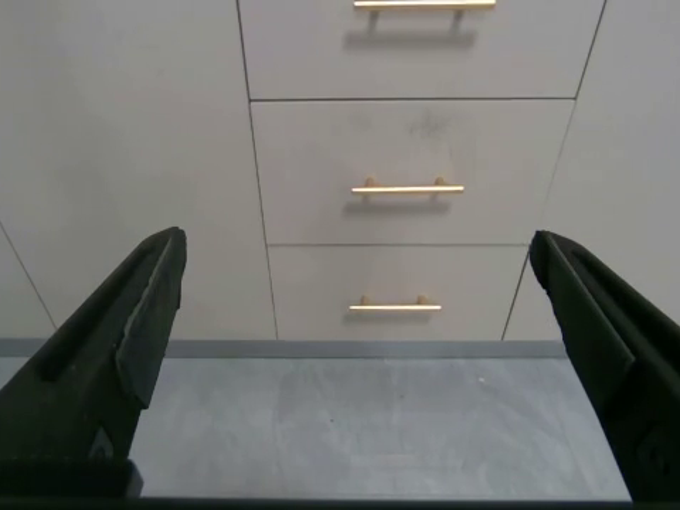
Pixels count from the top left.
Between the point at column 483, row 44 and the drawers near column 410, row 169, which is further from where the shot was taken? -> The drawers near column 410, row 169
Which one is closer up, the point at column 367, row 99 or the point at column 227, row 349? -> The point at column 367, row 99
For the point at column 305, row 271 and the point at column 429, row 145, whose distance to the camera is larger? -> The point at column 305, row 271
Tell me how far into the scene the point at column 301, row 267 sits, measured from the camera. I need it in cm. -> 74.5 cm
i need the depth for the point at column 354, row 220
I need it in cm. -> 68.4 cm
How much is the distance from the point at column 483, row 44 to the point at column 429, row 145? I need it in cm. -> 13.2 cm
